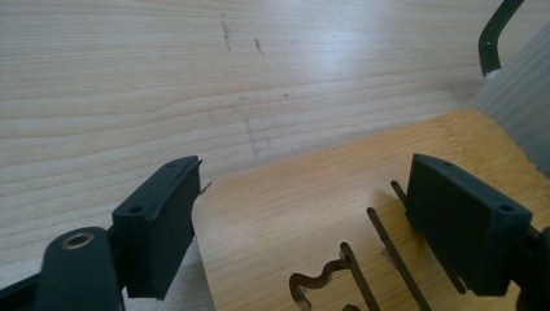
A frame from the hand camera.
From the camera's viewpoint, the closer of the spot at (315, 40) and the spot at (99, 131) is the spot at (99, 131).
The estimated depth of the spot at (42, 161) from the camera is 13.0cm.
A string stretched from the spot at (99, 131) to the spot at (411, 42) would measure 23.3cm.
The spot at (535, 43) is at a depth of 13.3cm.
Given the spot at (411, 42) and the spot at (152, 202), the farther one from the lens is the spot at (411, 42).
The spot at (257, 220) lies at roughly 8.6cm from the camera.
